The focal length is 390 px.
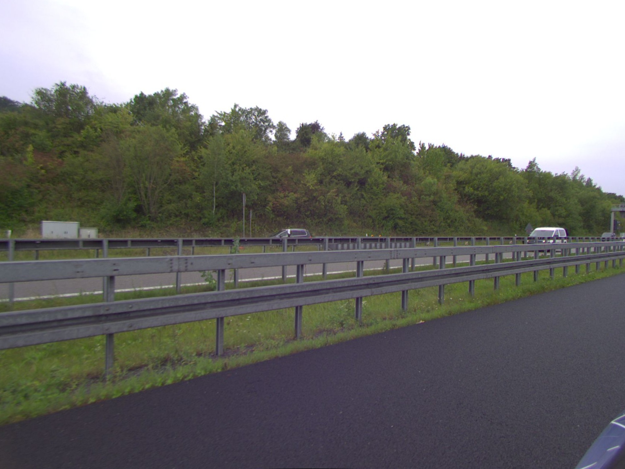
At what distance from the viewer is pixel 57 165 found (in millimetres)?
36415

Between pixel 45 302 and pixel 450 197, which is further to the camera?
pixel 450 197

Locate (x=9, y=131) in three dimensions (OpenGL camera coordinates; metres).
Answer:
(-29.81, 9.72, -38.01)

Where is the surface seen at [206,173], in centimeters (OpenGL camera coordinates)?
(-1002, 556, -3663)

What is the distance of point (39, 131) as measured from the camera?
39.4 metres

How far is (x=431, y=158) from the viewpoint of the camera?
5834 cm

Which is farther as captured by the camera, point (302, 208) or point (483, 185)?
point (483, 185)

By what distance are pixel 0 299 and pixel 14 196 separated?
34.0 meters

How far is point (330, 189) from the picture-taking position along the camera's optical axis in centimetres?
4497

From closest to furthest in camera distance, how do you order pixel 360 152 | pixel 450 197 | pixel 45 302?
pixel 45 302
pixel 360 152
pixel 450 197

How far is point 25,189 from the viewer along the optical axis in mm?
35399

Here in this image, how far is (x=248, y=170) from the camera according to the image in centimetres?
3868

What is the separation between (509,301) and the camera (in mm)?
8444

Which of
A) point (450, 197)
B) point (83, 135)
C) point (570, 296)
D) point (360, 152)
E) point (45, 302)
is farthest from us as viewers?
point (450, 197)

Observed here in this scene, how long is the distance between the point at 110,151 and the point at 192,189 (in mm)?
8085

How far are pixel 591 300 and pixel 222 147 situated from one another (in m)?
33.4

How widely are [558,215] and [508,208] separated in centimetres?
1992

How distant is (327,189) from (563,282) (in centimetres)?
3499

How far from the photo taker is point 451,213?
51.5 metres

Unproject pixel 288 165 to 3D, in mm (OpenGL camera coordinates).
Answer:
(-2798, 7709, -44562)

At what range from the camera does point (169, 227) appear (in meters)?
36.2

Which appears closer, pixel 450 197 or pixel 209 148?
pixel 209 148

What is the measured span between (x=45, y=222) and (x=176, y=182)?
520 inches
